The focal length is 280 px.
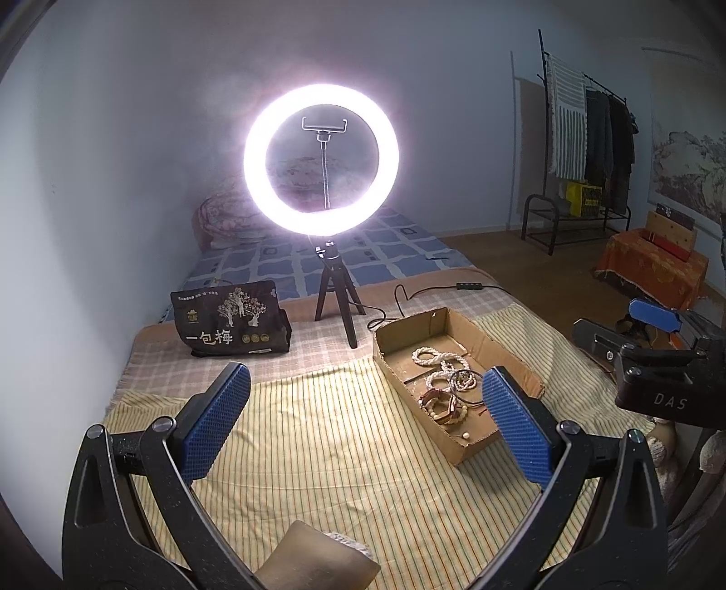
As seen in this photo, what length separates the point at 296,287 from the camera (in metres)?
0.795

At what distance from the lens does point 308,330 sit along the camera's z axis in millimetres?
591

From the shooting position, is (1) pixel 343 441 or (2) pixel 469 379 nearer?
(1) pixel 343 441

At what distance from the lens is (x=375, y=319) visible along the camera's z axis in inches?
24.20

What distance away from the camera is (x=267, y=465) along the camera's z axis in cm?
31.4

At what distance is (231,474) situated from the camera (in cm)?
29.3

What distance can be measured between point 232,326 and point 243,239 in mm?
782

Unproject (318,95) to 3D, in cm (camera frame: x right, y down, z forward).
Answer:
(-6.8, -29.2, 35.4)

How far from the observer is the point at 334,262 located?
519 millimetres

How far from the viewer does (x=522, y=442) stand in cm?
7.3

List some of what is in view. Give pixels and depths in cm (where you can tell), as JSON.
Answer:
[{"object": "black snack bag", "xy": [229, 324], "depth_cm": 49.4}, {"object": "small tripod", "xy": [344, 308], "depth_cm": 54.0}, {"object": "white pearl necklace", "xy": [436, 356]}, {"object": "shallow cardboard box", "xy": [500, 352], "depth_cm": 41.0}]

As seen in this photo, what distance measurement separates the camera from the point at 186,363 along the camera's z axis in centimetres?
49.1

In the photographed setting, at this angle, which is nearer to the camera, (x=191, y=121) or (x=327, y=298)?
(x=327, y=298)

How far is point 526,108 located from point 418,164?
1.161 metres

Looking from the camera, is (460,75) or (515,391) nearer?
(515,391)

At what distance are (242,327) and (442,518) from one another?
0.460m

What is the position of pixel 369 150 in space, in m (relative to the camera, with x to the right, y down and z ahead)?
(0.010, -0.229, 0.431)

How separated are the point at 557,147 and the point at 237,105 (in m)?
2.092
